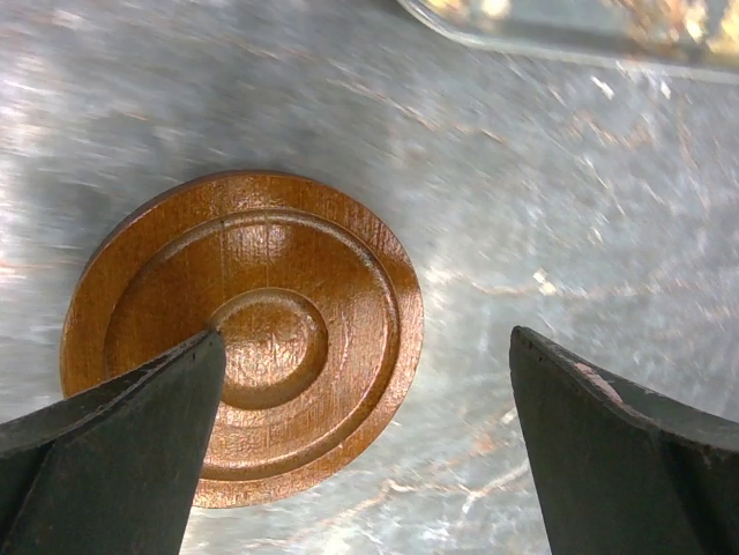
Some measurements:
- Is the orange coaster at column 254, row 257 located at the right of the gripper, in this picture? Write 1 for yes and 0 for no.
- 0
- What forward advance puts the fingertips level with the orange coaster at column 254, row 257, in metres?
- 0.016 metres.
